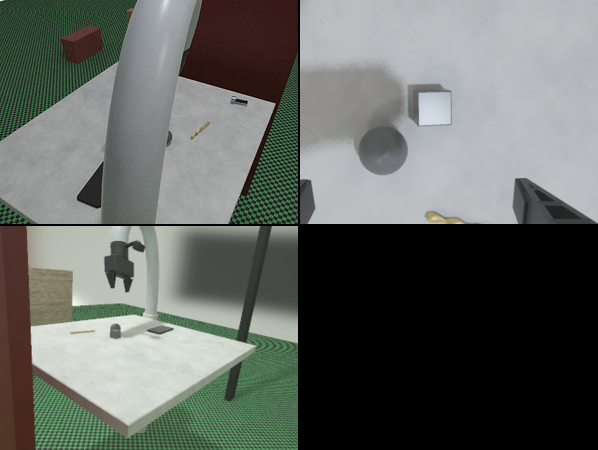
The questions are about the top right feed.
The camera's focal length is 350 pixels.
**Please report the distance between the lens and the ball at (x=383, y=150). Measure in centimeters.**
About 28.2 centimeters

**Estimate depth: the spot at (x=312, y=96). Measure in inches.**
About 12.0 inches

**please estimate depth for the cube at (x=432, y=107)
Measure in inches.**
About 11.8 inches

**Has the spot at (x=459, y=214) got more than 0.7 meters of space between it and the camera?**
No

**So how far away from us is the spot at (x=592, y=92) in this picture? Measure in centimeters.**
About 36.5 centimeters

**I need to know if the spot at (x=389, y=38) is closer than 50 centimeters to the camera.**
Yes

